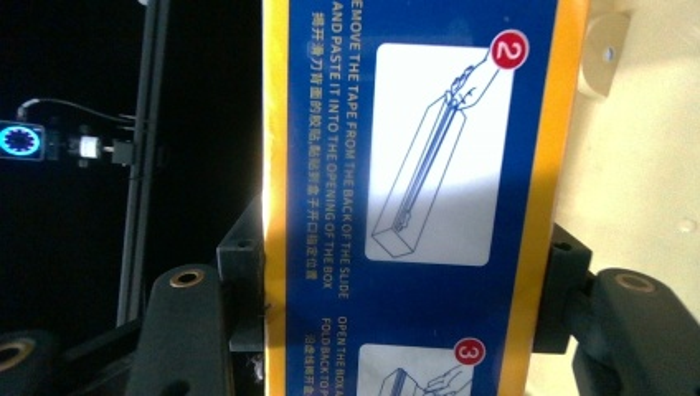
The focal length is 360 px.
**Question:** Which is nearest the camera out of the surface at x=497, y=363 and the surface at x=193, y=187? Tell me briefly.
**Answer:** That's the surface at x=497, y=363.

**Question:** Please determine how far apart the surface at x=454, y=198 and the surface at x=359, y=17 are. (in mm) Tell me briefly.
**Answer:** Looks like 37 mm.

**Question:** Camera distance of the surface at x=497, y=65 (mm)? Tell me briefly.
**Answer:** Roughly 63 mm.

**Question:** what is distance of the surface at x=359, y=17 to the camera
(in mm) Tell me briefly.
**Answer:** 62 mm, roughly.

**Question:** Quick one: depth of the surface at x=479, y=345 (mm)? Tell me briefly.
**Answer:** Approximately 76 mm.

